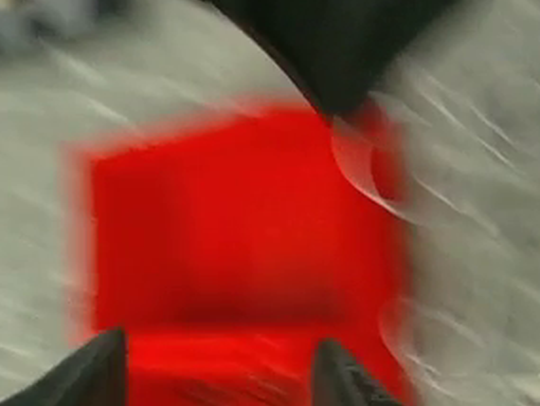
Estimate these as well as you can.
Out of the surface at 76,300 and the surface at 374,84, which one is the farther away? The surface at 76,300.
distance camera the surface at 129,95 53.8 centimeters.
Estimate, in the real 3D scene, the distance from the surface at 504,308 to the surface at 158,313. 21.2 centimeters.
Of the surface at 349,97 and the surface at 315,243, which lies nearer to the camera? The surface at 349,97.
